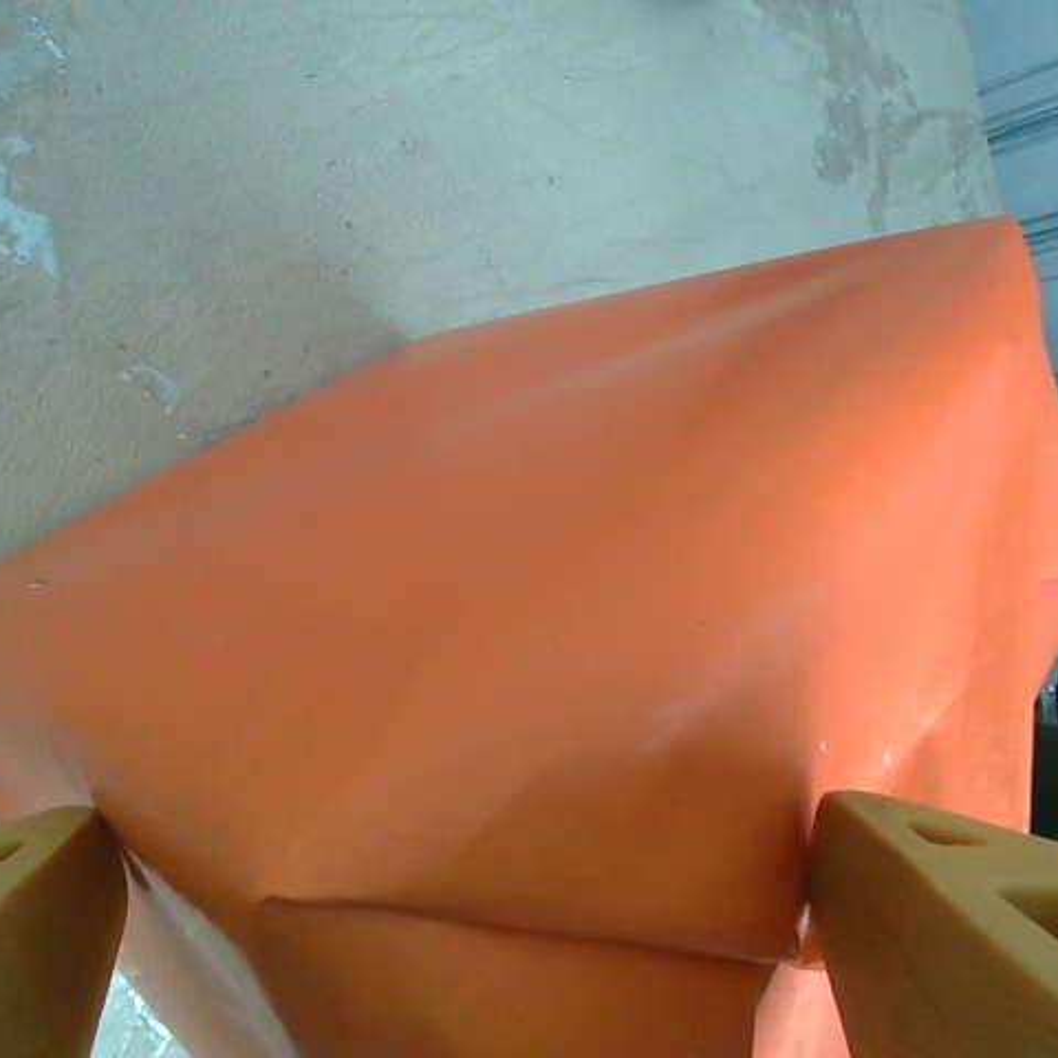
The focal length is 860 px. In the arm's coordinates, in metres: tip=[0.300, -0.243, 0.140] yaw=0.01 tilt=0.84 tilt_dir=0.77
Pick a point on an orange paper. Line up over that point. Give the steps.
Orange paper: pixel (470, 682)
Where the gripper would land: (457, 837)
Error right in the picture: about -0.007 m
Error up in the picture: about 0.018 m
Picture right, in the arm's axes = (cos(yaw), sin(yaw)) = (cos(0.01), sin(0.01)) = (1.000, 0.010)
Picture up, in the arm's axes = (-sin(yaw), cos(yaw)) = (-0.010, 1.000)
Move = error right * picture right + error up * picture up = -0.007 * (1.000, 0.010) + 0.018 * (-0.010, 1.000) = (-0.007, 0.018) m
New position = tip + move = (0.300, -0.243) + (-0.007, 0.018) = (0.293, -0.225) m
Distance to move = sqrt((-0.007)^2 + 0.018^2) = 0.019 m
Lined up before moving (within 0.02 m)? 0.019 < 0.02, so yes
